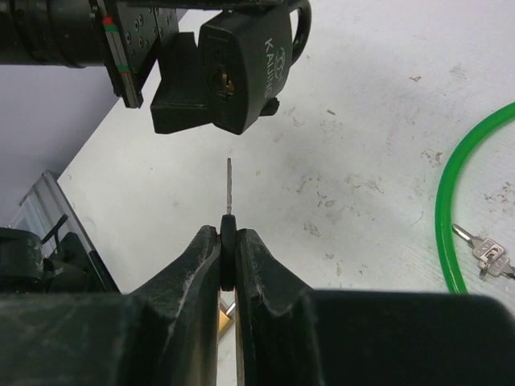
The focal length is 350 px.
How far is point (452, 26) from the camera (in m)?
0.37
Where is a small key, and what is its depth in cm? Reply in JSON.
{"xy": [487, 249], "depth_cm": 27.7}
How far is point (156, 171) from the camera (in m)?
0.52
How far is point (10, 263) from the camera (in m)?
0.40
